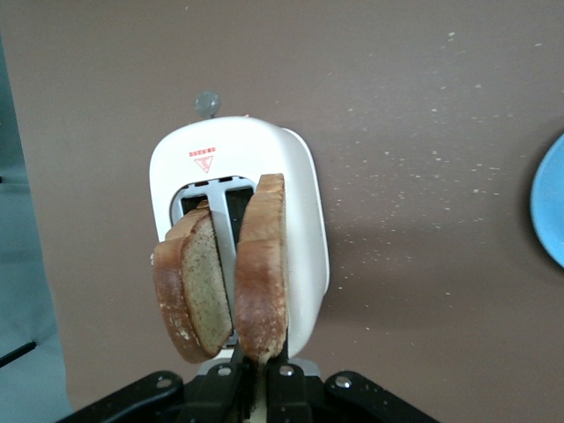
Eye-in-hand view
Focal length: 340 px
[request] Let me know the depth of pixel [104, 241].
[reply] Pixel [104, 241] sits about 50.1 cm away.
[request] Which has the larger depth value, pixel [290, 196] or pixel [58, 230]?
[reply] Pixel [58, 230], it's more distant.
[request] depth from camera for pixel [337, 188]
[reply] Maybe 42.4 cm.
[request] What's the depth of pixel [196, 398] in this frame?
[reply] Roughly 9.7 cm.
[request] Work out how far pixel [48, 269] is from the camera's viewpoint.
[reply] About 52.9 cm.
